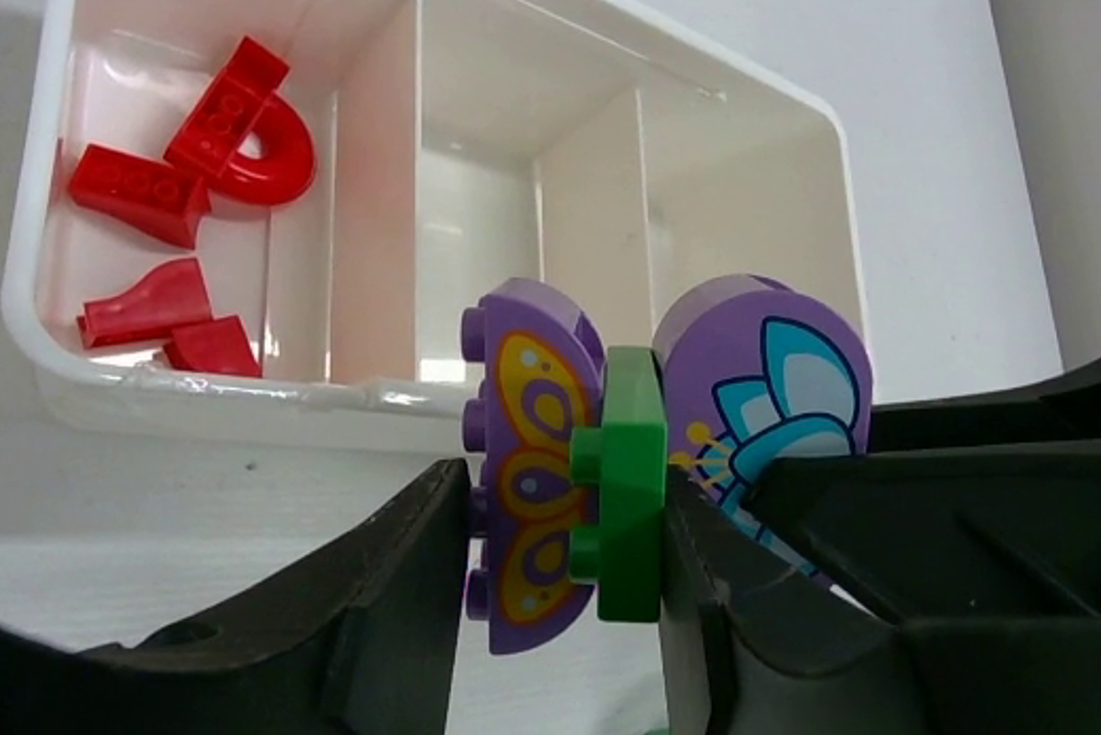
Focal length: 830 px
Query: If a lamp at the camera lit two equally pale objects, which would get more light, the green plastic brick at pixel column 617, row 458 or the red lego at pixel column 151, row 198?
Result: the green plastic brick
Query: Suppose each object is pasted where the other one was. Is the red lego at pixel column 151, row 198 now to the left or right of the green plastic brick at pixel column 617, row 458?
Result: right
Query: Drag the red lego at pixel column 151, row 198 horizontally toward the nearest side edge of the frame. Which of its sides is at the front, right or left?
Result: left
